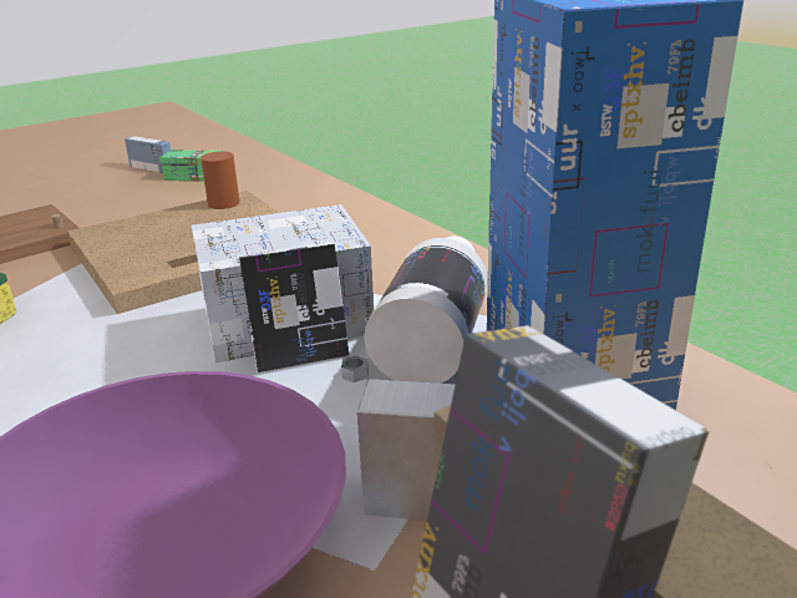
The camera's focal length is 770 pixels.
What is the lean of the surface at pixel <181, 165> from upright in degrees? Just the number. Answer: 1
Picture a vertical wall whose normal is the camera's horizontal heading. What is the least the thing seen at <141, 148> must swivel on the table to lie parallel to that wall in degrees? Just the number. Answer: 30
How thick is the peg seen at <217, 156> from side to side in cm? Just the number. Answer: 3
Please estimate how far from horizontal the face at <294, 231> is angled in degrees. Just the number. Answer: 0
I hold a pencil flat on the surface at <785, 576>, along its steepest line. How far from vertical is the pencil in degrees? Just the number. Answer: 90
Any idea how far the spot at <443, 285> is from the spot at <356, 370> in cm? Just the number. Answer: 7
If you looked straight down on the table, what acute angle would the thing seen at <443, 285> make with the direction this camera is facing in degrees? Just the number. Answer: 16
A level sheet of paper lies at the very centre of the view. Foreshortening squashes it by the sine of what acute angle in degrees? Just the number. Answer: 28
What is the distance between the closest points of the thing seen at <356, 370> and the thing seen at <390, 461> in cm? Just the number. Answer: 9
